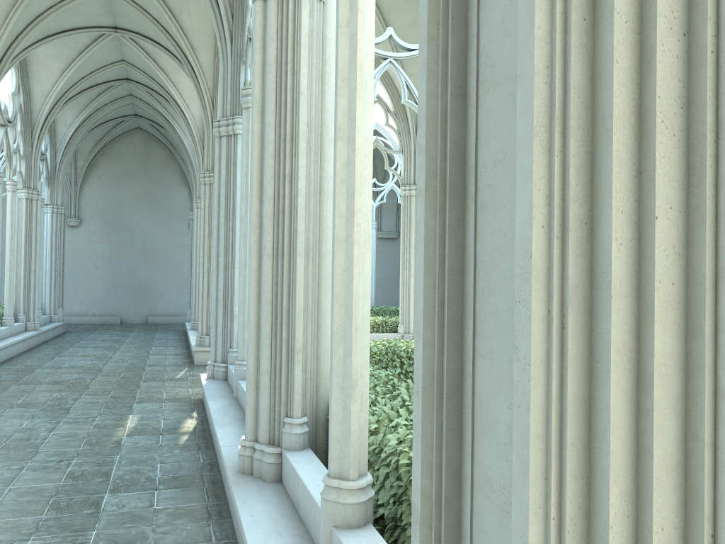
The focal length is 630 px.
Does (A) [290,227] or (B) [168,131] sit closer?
(A) [290,227]

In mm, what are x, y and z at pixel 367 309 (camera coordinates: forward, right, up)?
(3105, 26, -184)

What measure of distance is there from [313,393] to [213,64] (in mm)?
10342

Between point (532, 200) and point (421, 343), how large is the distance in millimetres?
482

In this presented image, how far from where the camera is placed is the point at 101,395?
30.9 ft

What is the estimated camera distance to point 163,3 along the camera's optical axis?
39.8 ft

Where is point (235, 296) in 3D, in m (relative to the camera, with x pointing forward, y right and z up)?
(8.78, -1.78, -0.34)

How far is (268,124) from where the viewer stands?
14.9 feet

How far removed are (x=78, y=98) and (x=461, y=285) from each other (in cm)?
2074

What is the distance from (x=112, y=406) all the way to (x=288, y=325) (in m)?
5.33

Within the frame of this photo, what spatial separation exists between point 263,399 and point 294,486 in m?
0.79

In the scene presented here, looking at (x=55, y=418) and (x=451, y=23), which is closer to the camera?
(x=451, y=23)

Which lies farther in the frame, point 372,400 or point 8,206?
point 8,206

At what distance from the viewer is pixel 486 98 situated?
1.21 m

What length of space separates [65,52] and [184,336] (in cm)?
862

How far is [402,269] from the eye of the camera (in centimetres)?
1475

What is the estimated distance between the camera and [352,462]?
3.01m

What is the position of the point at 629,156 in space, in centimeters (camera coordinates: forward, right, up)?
(86, 36, 16)

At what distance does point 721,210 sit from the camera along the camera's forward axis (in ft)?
2.67

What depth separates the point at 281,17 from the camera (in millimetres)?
4540

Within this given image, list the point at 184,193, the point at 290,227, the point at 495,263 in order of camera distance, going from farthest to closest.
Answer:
1. the point at 184,193
2. the point at 290,227
3. the point at 495,263

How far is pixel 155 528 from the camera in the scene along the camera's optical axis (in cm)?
442

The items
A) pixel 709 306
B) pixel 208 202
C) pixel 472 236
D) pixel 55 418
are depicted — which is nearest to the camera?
pixel 709 306
